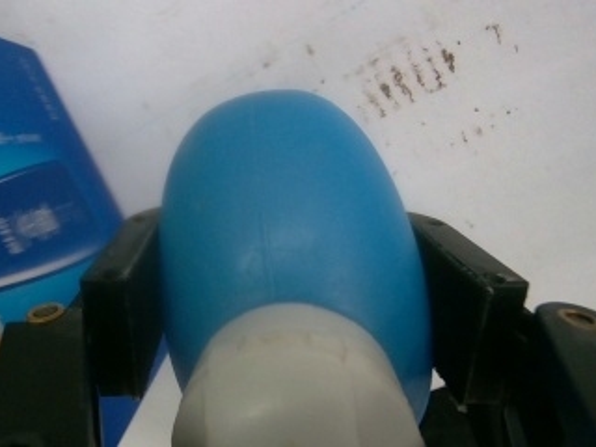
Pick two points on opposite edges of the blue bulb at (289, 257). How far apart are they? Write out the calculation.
Physical size ≈ 5.3 cm
Edges: (163, 264), (416, 251)
Size in the image = √((416 − 163)² + (264 − 251)²) = 253 px
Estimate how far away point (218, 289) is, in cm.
7.5
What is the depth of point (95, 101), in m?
0.304
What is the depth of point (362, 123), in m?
0.290
